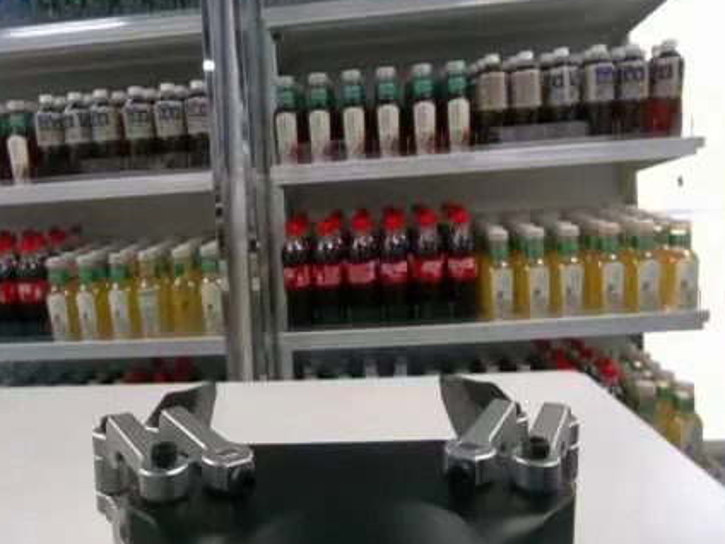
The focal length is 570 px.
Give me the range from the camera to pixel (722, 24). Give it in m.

1.536 m.

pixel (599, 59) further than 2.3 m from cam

Nope.

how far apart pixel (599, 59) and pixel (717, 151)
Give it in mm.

610 mm.

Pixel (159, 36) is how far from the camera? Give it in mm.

1186 mm.

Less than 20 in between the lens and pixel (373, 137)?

Nope.

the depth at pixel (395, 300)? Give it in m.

1.219 m.

